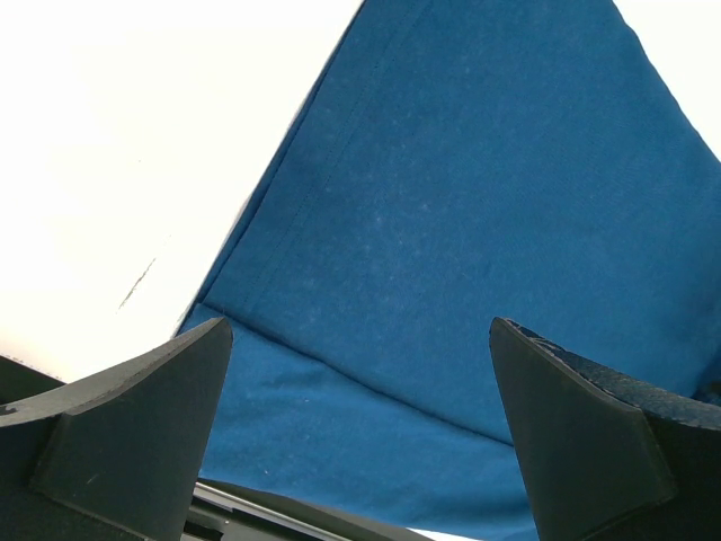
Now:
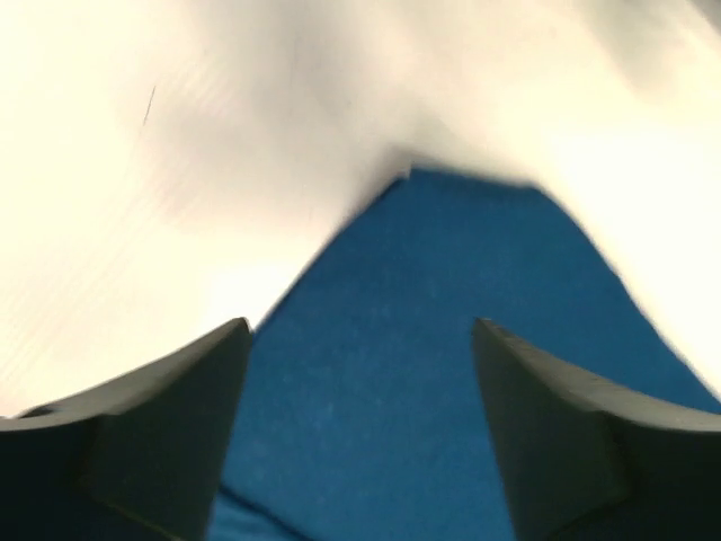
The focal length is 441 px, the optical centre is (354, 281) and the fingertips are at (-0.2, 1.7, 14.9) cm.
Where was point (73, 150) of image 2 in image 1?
out of view
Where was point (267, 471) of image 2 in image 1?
[320, 310]
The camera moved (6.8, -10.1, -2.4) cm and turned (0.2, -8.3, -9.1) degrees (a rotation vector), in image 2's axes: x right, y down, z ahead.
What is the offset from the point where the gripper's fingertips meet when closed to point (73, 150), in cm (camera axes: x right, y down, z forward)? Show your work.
In image 1: out of view, so can't triangulate
Depth by eye ~ 20.3 cm
Right of the camera = (x - centre x) * depth / focal length = (73 - 354) * 20.3 / 441 = -12.9 cm
Down from the camera = (y - centre y) * depth / focal length = (150 - 281) * 20.3 / 441 = -6.0 cm
From the fingertips = (right, down, depth) - fingertips = (-12.9, -6.0, 20.3) - (-0.2, 1.7, 14.9) = (-12.7, -7.7, 5.4) cm
Would the fingertips close on that exact spot? no
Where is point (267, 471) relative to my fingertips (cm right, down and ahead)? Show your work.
In image 1: (320, 310)
Lens distortion: small
Corrected for the turn = (320, 310) rotated by (-0.2, 8.3, 9.1) degrees = (379, 311)
Disparity in y = 311 - 471 = -160 px
Pixels from centre = 311 - 281 = 30 px
Depth = (focal length * move down - pixels from centre * move ahead) / disparity = (441 * (-10.1) - 30 * (-2.4)) / (-160) = (-4454.1 - (-72)) / (-160) = -4382.1 / (-160) = 27.4 cm
Right of the camera = (x - centre x) * depth / focal length = (267 - 354) * 27.4 / 441 = -5.4 cm
Down from the camera = (y - centre y) * depth / focal length = (471 - 281) * 27.4 / 441 = 11.8 cm
From the fingertips = (right, down, depth) - fingertips = (-5.4, 11.8, 27.4) - (-0.2, 1.7, 14.9) = (-5.2, 10.1, 12.5) cm
Would the fingertips close on that exact spot? no
